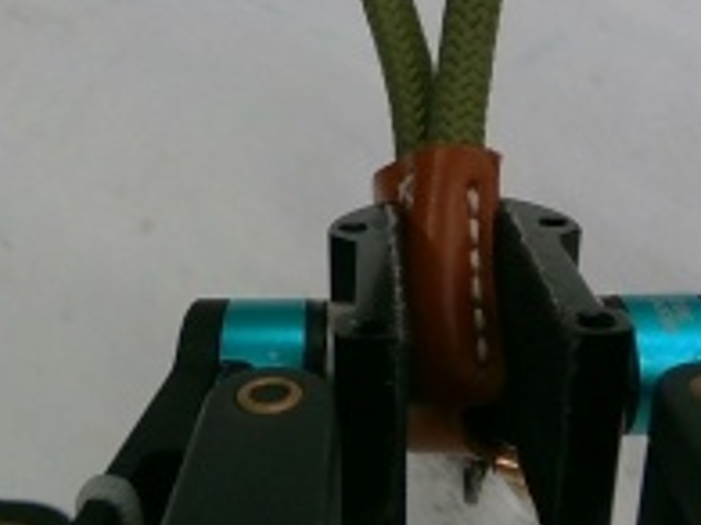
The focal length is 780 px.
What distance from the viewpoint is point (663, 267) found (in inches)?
7.70

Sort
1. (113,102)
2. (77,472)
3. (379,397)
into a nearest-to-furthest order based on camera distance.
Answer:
(379,397), (77,472), (113,102)

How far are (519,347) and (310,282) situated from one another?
127 millimetres

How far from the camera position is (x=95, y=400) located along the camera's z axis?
8.43 inches

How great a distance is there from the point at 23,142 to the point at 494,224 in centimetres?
19.0

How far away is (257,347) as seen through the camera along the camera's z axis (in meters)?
0.086

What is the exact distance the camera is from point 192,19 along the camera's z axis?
24.4 cm

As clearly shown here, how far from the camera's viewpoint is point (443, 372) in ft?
0.308

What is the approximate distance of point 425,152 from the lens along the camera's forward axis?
99 mm

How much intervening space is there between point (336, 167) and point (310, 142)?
0.44 inches

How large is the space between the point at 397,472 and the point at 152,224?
0.534 feet

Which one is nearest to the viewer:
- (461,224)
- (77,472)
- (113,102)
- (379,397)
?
(379,397)

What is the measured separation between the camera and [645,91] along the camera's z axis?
209mm

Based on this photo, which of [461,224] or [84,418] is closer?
[461,224]

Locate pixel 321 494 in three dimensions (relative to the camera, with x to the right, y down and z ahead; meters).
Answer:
(-0.002, 0.017, 0.058)

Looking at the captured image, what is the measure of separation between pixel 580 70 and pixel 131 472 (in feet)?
0.596

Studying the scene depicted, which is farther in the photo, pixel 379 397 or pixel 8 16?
pixel 8 16

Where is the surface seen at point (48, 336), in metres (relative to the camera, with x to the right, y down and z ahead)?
(-0.085, 0.021, 0.223)

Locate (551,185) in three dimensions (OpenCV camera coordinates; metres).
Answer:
(0.054, -0.021, 0.207)

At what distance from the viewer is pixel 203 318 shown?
0.090 metres

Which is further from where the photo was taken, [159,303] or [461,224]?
[159,303]

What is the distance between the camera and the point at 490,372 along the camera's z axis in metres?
0.094

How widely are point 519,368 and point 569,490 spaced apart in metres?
0.015
